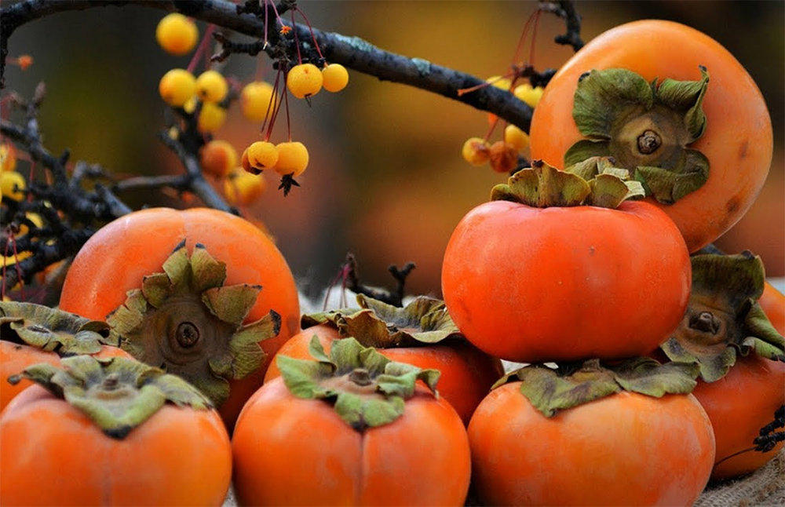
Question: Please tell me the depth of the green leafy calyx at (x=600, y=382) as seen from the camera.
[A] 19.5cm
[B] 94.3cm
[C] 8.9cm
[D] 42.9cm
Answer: D

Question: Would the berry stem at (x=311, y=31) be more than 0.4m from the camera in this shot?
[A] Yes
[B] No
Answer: A

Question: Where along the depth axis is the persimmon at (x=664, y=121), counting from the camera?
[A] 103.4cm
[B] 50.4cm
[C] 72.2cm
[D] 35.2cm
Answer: B

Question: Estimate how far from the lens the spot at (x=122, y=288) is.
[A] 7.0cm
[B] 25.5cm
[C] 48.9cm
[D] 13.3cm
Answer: C

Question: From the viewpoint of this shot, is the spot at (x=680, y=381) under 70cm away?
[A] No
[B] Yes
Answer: B

